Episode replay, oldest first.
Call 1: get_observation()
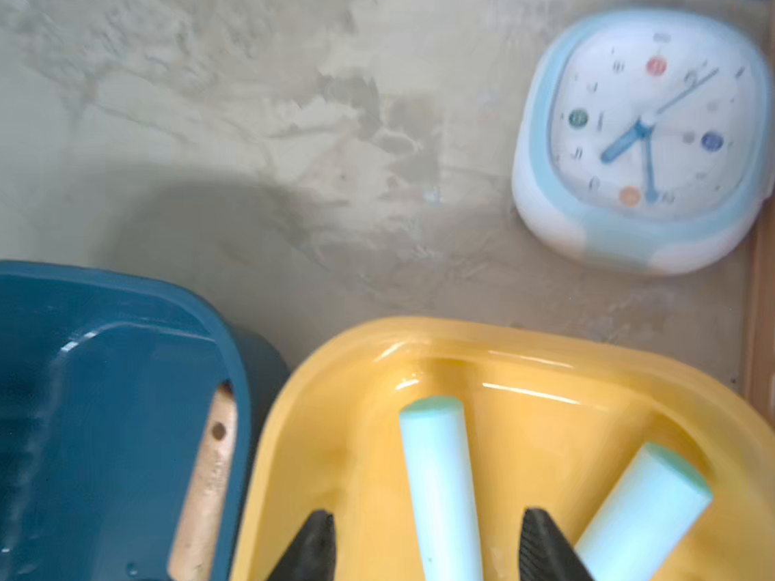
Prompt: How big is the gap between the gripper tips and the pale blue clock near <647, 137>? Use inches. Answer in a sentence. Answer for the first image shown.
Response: Distance is 6.5 inches.

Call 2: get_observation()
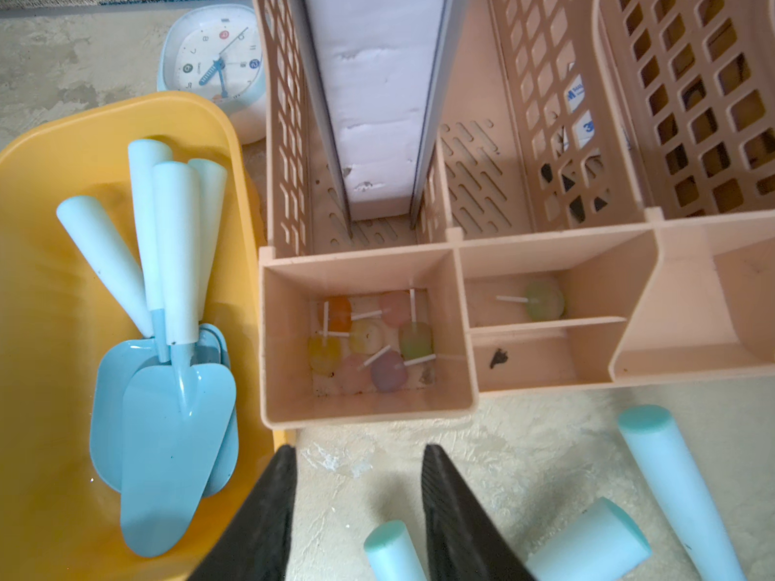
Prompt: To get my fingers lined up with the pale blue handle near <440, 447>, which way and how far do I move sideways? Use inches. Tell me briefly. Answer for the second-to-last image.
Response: Roughly 0.2 inches to the right.

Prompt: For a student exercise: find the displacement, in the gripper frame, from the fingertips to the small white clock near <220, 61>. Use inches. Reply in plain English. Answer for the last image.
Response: About 4.1 inches to the left, 4.6 inches up and 8.9 inches forward.

